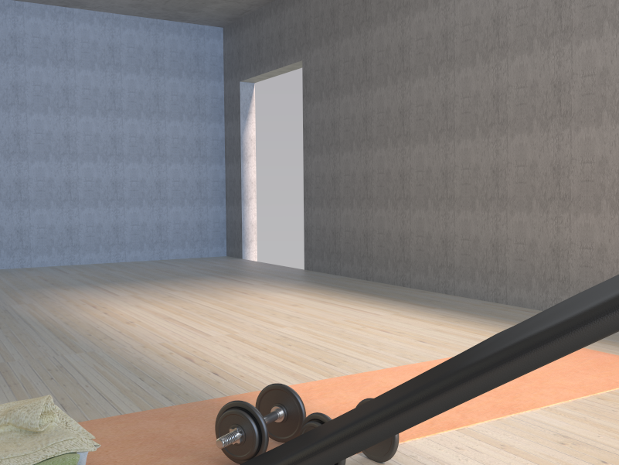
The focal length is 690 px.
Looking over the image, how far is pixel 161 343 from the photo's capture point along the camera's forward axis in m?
3.45

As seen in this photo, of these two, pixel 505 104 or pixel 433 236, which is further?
pixel 433 236

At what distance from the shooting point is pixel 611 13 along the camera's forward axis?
3791 millimetres

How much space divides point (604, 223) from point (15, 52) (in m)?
6.00

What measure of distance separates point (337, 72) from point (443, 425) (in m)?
4.51

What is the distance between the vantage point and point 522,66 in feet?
14.3

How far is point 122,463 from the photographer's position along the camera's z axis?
1.90m

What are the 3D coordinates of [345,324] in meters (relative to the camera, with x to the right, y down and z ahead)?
(0.21, 0.52, 3.91)

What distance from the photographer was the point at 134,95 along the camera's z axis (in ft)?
25.5

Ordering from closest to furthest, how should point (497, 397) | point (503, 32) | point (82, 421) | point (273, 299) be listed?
point (82, 421) → point (497, 397) → point (503, 32) → point (273, 299)

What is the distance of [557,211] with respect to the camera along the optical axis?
416cm

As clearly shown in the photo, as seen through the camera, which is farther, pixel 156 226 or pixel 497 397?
pixel 156 226

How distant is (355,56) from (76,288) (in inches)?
120

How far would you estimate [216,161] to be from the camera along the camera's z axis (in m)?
8.32

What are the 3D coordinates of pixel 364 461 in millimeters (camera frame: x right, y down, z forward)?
(152, 634, 1901)

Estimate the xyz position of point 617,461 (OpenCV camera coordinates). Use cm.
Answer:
(85, 63, 187)

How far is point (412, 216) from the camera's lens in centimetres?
534

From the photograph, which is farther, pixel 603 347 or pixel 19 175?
pixel 19 175

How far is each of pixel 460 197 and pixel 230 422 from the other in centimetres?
337

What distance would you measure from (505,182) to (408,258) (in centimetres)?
116

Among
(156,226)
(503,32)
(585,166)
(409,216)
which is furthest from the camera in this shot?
(156,226)

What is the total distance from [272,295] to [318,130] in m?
2.07

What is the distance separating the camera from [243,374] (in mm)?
2839
